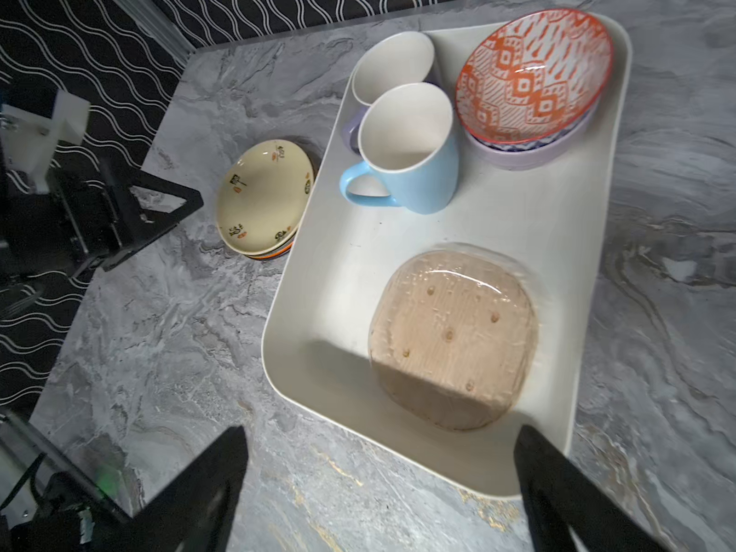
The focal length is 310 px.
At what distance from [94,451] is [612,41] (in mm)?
747

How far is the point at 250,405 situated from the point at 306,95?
0.420m

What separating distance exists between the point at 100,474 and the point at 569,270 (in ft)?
2.061

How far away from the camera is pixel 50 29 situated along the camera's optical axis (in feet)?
1.737

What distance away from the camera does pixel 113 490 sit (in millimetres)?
428

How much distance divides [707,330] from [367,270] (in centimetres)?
29.3

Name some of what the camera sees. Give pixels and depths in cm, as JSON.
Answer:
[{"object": "lavender bowl", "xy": [526, 153], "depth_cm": 24.9}]

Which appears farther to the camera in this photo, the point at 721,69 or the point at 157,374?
the point at 157,374

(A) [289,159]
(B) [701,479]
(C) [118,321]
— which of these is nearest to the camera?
(B) [701,479]

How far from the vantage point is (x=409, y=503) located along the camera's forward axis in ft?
0.924

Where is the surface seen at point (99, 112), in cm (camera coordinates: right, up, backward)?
(-51.0, 29.4, -60.2)

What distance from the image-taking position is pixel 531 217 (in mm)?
296

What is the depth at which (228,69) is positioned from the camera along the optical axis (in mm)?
586

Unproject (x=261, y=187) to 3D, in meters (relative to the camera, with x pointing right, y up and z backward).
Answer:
(-0.145, 0.115, -0.430)

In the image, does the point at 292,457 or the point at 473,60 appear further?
the point at 292,457

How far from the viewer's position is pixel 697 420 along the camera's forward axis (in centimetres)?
21.8

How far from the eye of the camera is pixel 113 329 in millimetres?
516

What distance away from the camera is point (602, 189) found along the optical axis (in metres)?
0.211
